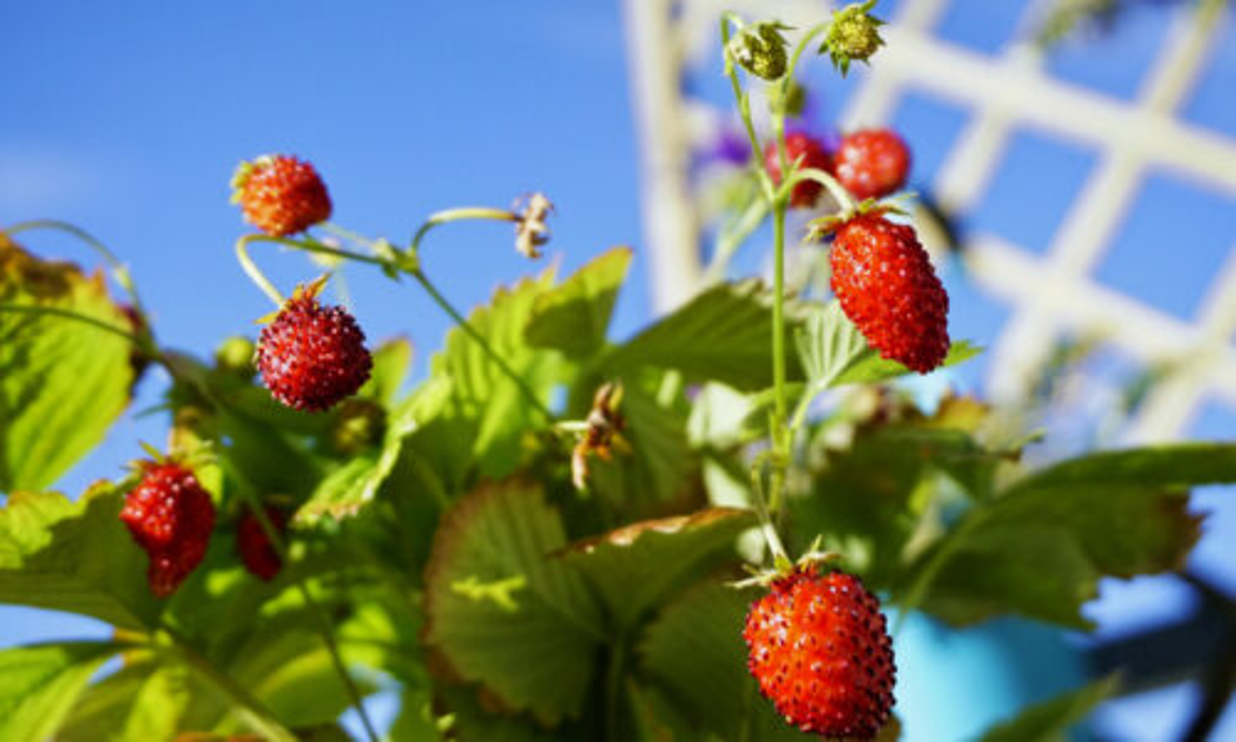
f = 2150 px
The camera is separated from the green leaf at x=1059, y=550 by 31.0 cm.
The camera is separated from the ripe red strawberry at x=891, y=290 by 22.0 cm.
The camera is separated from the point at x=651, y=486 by 28.6 cm.
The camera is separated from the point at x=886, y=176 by 27.4 cm.
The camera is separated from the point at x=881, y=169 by 27.3 cm.
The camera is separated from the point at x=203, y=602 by 29.0 cm.
